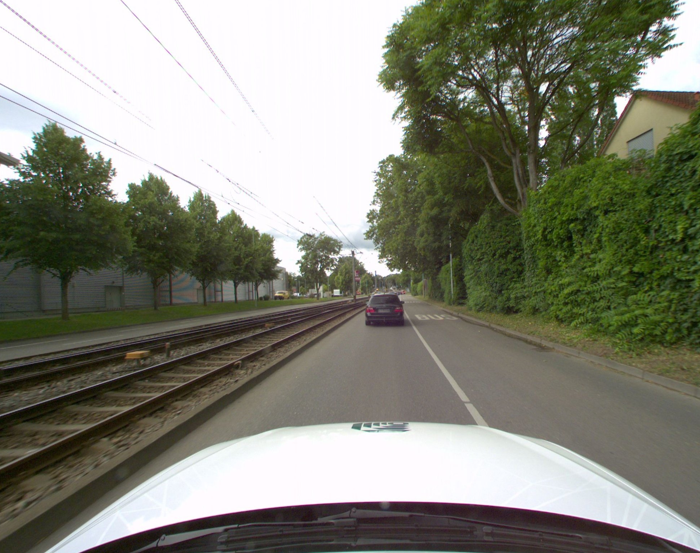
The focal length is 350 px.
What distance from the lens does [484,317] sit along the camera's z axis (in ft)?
52.6

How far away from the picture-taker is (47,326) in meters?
22.6

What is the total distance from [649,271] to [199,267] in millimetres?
42003

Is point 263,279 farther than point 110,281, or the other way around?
point 263,279

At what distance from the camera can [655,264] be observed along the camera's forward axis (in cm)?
649

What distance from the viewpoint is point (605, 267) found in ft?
25.6

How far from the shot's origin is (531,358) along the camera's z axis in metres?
7.34

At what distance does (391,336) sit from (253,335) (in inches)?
187

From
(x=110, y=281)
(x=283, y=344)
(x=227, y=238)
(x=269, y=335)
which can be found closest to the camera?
(x=283, y=344)

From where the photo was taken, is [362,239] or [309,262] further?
[309,262]

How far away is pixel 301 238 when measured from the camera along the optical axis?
245 feet

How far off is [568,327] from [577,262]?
2.04 meters

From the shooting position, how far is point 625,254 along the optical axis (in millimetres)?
7246

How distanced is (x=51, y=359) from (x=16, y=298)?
1060 inches

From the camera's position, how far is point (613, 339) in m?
7.41

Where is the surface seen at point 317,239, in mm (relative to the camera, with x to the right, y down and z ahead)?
(-6767, -7943, 77096)

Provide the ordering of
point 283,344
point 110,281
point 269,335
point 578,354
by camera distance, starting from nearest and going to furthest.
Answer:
point 578,354, point 283,344, point 269,335, point 110,281

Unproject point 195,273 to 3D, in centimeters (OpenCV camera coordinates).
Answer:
(-1867, -24, 4404)

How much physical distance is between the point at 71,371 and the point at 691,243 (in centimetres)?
1193

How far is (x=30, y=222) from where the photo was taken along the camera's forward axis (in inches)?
867

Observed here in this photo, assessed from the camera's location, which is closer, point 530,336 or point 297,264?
point 530,336

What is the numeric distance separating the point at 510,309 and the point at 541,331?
6605 millimetres

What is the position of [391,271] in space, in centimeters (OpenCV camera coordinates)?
(527, -55, 4319)
